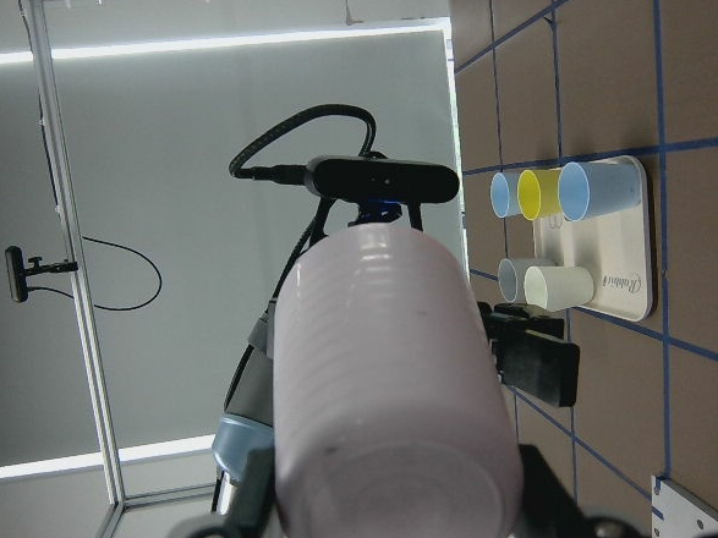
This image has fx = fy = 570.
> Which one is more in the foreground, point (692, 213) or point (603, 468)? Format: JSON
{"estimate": "point (692, 213)"}
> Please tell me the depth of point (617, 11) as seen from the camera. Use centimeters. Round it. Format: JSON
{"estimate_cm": 74}
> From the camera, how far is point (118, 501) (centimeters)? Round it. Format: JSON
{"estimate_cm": 142}
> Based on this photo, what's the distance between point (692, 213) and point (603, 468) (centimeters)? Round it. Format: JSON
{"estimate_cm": 47}
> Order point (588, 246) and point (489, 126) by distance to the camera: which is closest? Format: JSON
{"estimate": "point (588, 246)"}
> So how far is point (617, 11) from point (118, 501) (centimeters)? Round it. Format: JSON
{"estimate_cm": 149}
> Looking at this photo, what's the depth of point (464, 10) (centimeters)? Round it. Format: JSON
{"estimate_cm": 124}
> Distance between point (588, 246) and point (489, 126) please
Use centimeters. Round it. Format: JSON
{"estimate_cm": 42}
